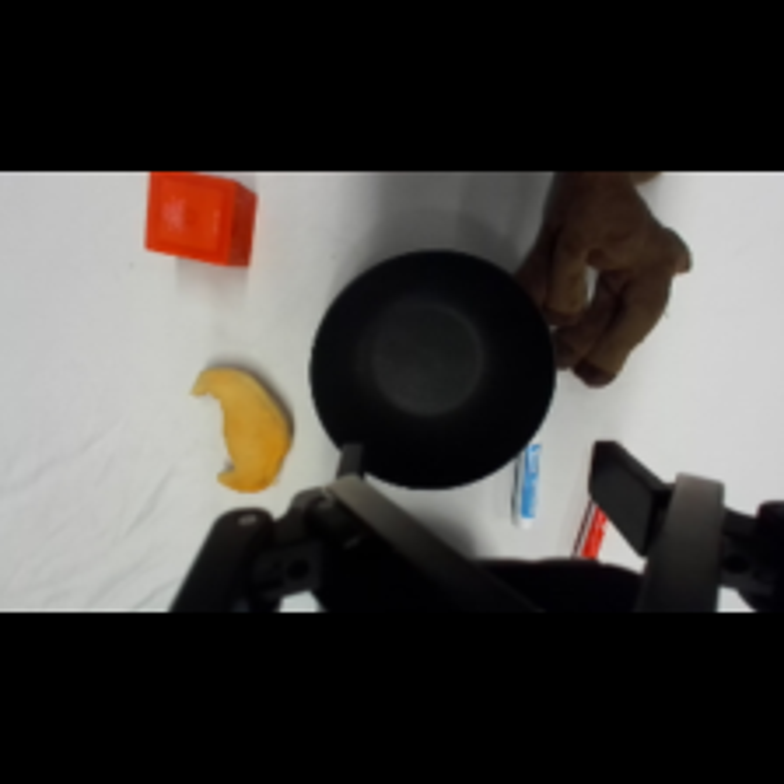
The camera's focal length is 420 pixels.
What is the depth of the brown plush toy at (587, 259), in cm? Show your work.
Real size ≈ 10.5 cm
Edges: (540, 231), (663, 305)
Apparent size = √((663 − 540)² + (305 − 231)²) = 144 px
Depth = focal length × real size ÷ apparent size = 420 × 10.5 ÷ 144 = 30.6 cm
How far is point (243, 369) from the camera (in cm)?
35.7
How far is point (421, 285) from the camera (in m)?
0.329
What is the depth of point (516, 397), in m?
0.333
